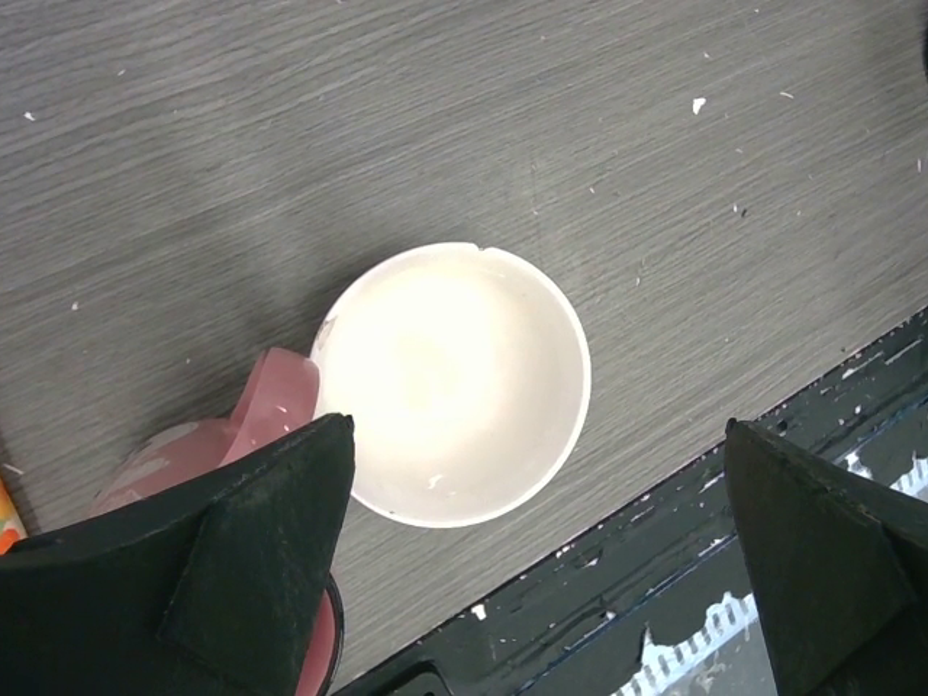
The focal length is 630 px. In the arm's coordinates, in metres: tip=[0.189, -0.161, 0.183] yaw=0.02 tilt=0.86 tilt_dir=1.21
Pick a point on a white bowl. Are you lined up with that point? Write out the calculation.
White bowl: at (451, 358)
Going straight down, the gripper lands at: (407, 362)
Error right in the image ≈ 0.021 m
Error up in the image ≈ 0.002 m
Image right, in the arm's axes = (cos(yaw), sin(yaw)) = (cos(0.02), sin(0.02)) = (1.000, 0.020)
Image up, in the arm's axes = (-sin(yaw), cos(yaw)) = (-0.020, 1.000)
Move = error right * image right + error up * image up = 0.021 * (1.000, 0.020) + 0.002 * (-0.020, 1.000) = (0.021, 0.002) m
Goal = tip + move = (0.189, -0.161) + (0.021, 0.002) = (0.210, -0.159) m
Distance to move = sqrt(0.021^2 + 0.002^2) = 0.021 m
Lined up (within 0.02 m)? 0.021 >= 0.02, so no
